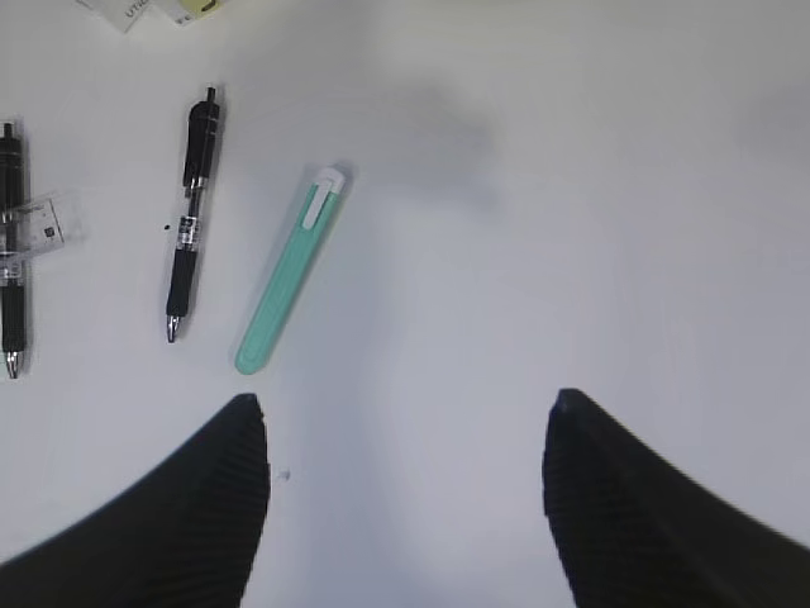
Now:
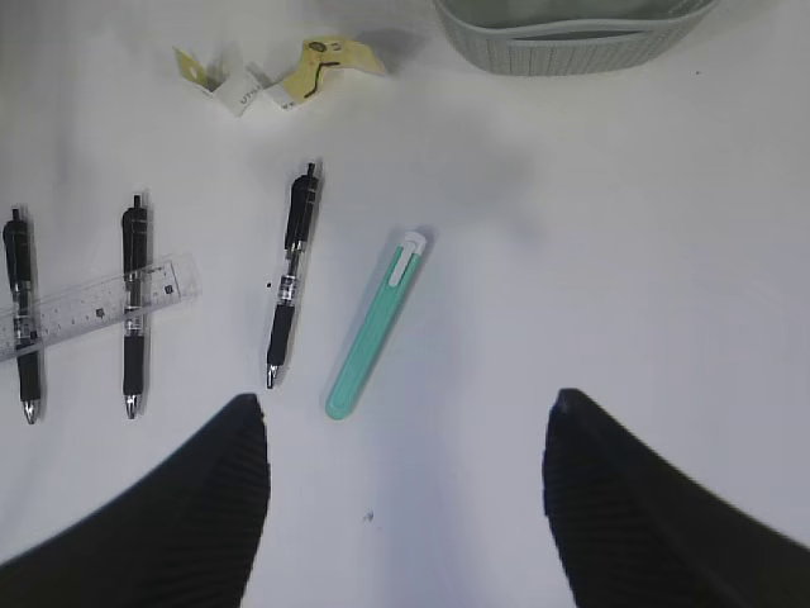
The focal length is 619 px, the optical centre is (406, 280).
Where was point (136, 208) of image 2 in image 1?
[7, 138]
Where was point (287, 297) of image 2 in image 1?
[188, 240]
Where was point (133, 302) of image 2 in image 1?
[9, 246]
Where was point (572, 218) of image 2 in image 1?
[501, 153]
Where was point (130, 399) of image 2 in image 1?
[11, 357]
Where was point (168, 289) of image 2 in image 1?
[49, 232]
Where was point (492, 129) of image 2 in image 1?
[416, 53]
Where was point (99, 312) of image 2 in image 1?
out of view
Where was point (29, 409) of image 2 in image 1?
out of view
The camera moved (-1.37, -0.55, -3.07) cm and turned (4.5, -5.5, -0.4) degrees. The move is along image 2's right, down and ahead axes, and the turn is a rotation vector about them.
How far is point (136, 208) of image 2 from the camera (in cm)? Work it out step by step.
Same point in image 1: (7, 138)
Lens distortion: small
Without the rotation = (7, 138) rotated by (-4.5, 5.5, 0.4) degrees = (92, 192)
Disparity in x = 92 − 136 = -44 px
Pixels from centre = 92 − 406 = -314 px
Depth = (focal length × move right − pixels from centre × move ahead) / disparity = (619 × (-1.37) − (-314) × (-3.07)) / (-44) = (-848.03 − 963.98) / (-44) = -1812.01 / (-44) = 41.2 cm
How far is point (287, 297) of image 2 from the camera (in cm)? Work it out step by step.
Same point in image 1: (188, 240)
Lens distortion: small
Without the rotation = (188, 240) rotated by (-4.5, 5.5, 0.4) degrees = (253, 288)
Disparity in x = 253 − 287 = -34 px
Pixels from centre = 253 − 406 = -153 px
Depth = (focal length × move right − pixels from centre × move ahead) / disparity = (619 × (-1.37) − (-153) × (-3.07)) / (-34) = (-848.03 − 469.71) / (-34) = -1317.74 / (-34) = 38.8 cm
